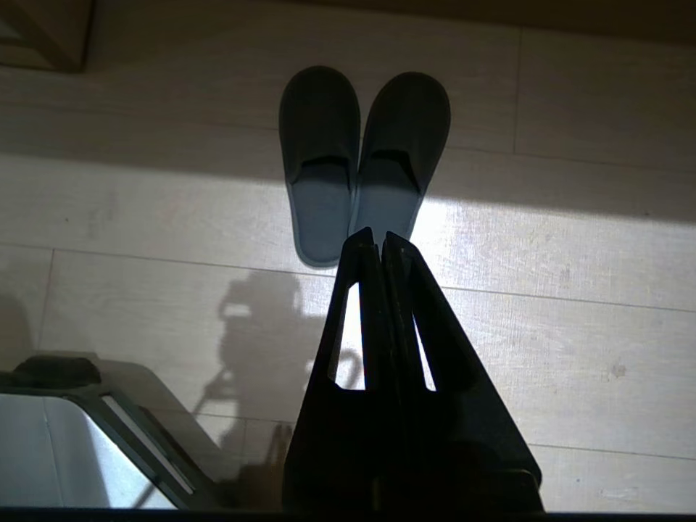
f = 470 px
In the depth comparison of point column 55, row 494 and point column 3, row 44, the closer one is point column 55, row 494.
From the lens, point column 491, row 259 is about 63.9 centimetres away.
The estimated depth of point column 628, row 246 from the camera is 64.5 centimetres.
The distance from the camera to point column 276, row 358 is 61.7 centimetres.
The distance separating point column 26, row 325 and point column 3, row 44 is roughly 36.1 centimetres.
Point column 26, row 325 lies at roughly 61.1 centimetres from the camera.
